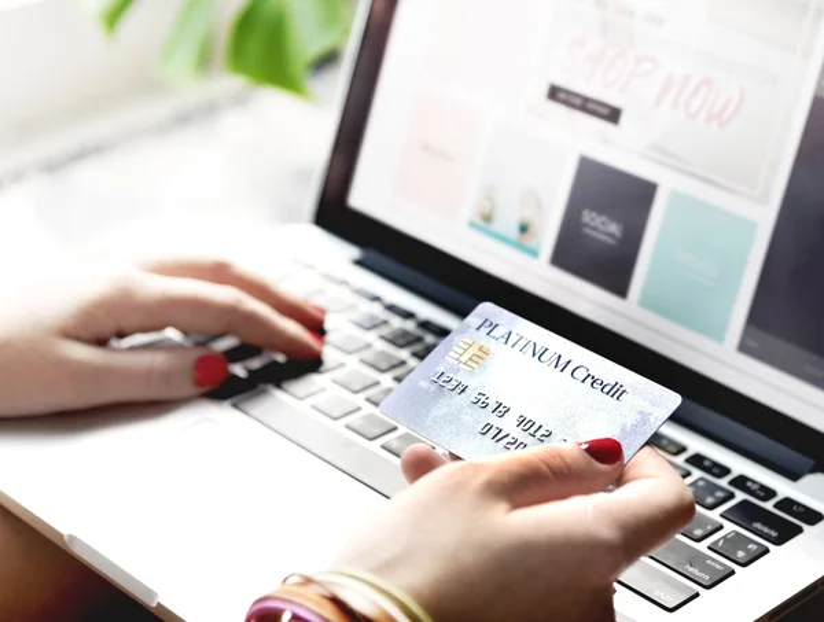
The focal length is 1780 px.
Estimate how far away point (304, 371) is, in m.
0.721
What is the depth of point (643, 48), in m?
0.709
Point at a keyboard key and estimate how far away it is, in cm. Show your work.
Pixel: (324, 441)
Edges: (242, 397), (407, 488)
Size in pixels = √((407 − 242)² + (488 − 397)²) = 188 px
Real size ≈ 7.1 cm
Depth = focal length × real size / size in pixels = 1780 × 7.1 / 188 = 67.2 cm
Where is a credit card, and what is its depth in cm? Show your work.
Pixel: (523, 390)
Edges: (400, 385), (680, 401)
Size in pixels = √((680 − 400)² + (401 − 385)²) = 280 px
Real size ≈ 9.6 cm
Depth = focal length × real size / size in pixels = 1780 × 9.6 / 280 = 61.0 cm
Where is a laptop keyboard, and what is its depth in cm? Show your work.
Pixel: (390, 359)
Edges: (192, 337), (769, 551)
Size in pixels = √((769 − 192)² + (551 − 337)²) = 615 px
Real size ≈ 23.7 cm
Depth = focal length × real size / size in pixels = 1780 × 23.7 / 615 = 68.6 cm
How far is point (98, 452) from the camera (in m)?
0.662
